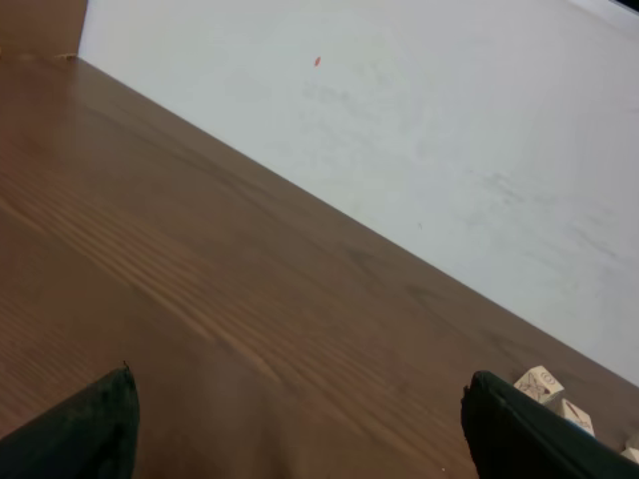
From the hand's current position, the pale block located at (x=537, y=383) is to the right.
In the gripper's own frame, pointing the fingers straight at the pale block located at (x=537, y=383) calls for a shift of 239 mm right and 251 mm down.
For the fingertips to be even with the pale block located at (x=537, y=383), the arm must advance 258 mm.
